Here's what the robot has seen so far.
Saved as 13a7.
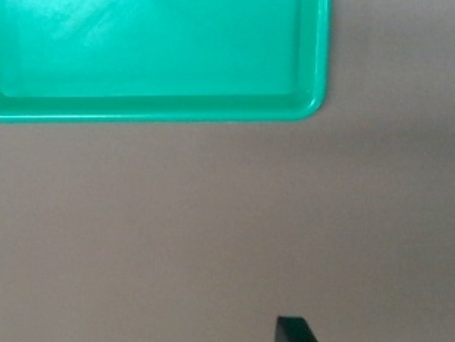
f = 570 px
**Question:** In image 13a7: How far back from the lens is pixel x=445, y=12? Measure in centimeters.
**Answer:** 54.9 centimeters.

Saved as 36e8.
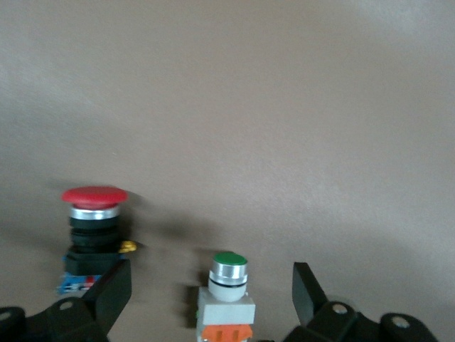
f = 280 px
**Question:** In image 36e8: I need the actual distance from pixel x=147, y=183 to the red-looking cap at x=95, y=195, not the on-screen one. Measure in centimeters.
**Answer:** 4.0 centimeters.

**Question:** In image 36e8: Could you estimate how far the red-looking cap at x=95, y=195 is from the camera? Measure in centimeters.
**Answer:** 16.6 centimeters.

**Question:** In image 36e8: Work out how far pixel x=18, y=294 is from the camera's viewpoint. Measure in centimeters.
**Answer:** 18.3 centimeters.

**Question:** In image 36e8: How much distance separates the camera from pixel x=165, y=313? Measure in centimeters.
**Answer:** 20.5 centimeters.

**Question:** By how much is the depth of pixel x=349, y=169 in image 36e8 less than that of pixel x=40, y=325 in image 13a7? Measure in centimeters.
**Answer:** 40.6 centimeters.

